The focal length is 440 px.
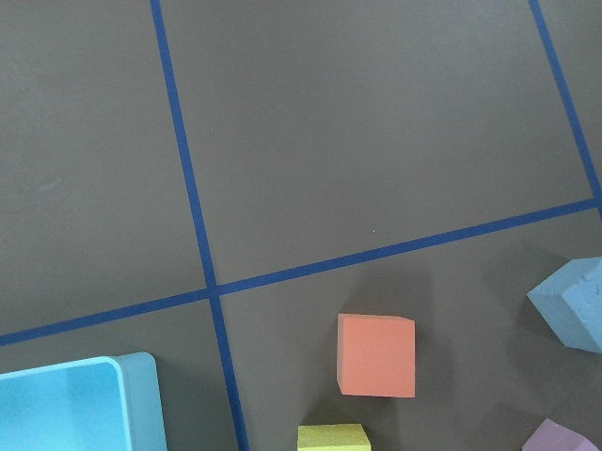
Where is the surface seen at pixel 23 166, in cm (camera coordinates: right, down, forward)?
(-28.3, -6.2, 44.3)

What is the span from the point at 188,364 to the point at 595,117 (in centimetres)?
48.2

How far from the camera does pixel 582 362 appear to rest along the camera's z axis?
0.42 metres

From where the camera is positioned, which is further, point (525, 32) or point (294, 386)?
point (525, 32)

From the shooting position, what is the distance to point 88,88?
0.45 m

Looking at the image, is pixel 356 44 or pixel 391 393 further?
pixel 356 44

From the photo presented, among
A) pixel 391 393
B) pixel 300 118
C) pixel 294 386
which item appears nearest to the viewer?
pixel 391 393

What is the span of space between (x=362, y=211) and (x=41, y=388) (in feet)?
1.15

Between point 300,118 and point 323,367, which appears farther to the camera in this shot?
point 300,118

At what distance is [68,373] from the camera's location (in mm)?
414

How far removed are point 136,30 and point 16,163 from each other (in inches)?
7.29

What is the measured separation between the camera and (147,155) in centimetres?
44.4

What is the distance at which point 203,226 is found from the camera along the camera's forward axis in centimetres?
43.5

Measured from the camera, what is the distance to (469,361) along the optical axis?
0.42m

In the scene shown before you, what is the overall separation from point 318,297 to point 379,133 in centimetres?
17.8

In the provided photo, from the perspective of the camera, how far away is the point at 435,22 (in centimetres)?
46.4

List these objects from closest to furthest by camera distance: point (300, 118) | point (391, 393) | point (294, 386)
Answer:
point (391, 393)
point (294, 386)
point (300, 118)

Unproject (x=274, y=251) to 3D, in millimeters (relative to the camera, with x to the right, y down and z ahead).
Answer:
(-27, 24, 432)

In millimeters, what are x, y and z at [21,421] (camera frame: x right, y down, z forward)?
(-263, 182, 407)

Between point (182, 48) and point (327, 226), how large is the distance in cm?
24.3

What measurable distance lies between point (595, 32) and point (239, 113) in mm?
390

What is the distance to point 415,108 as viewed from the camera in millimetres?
451

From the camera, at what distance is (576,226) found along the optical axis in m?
0.44
